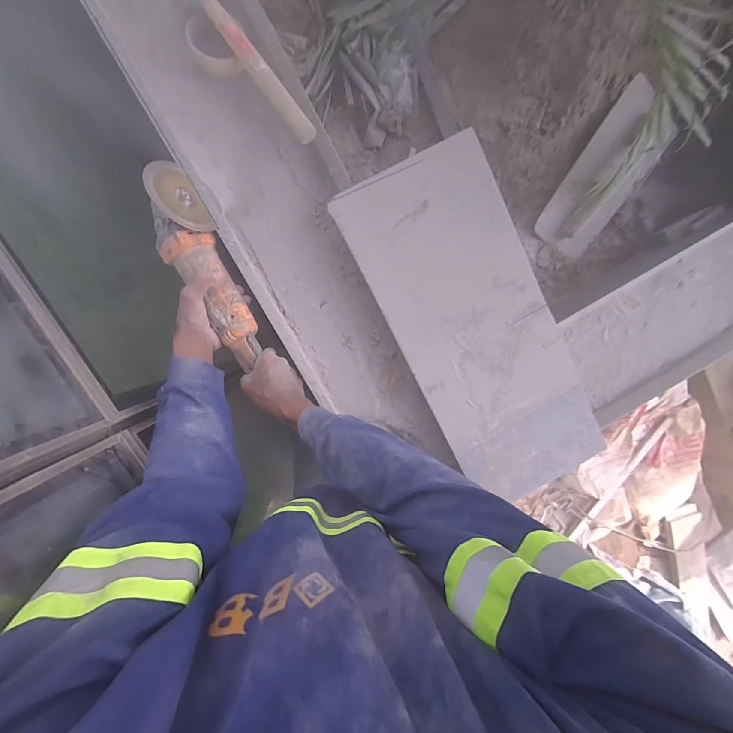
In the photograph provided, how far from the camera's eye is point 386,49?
61.7 cm

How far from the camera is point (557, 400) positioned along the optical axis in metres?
0.593

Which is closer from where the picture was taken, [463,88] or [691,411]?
[463,88]

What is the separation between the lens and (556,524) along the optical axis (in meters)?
1.548

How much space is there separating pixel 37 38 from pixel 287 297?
484 mm

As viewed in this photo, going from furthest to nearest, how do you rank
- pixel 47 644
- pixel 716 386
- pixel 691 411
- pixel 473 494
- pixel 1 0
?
pixel 716 386 → pixel 691 411 → pixel 1 0 → pixel 473 494 → pixel 47 644

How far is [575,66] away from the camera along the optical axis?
0.545 meters

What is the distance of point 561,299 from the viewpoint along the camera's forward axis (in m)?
0.713

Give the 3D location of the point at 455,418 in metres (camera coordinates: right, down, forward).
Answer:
(0.152, 0.089, 0.579)

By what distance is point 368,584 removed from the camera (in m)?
0.276

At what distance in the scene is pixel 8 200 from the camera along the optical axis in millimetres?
496

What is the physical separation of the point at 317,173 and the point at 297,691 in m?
0.625

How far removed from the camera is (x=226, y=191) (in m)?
0.553

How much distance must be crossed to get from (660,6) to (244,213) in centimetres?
71.8

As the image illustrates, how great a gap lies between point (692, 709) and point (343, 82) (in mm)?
853

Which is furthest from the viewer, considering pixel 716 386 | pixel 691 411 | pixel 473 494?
pixel 716 386

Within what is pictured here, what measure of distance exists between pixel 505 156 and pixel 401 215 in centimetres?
27.8

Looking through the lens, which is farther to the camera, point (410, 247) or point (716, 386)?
point (716, 386)

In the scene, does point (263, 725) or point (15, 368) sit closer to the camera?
point (263, 725)

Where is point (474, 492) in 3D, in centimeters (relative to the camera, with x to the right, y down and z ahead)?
(9.9, 11.6, 31.0)

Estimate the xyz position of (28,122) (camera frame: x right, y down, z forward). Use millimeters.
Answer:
(-495, -357, 494)

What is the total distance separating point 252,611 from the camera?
0.252 metres

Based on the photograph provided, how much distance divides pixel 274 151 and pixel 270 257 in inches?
6.68
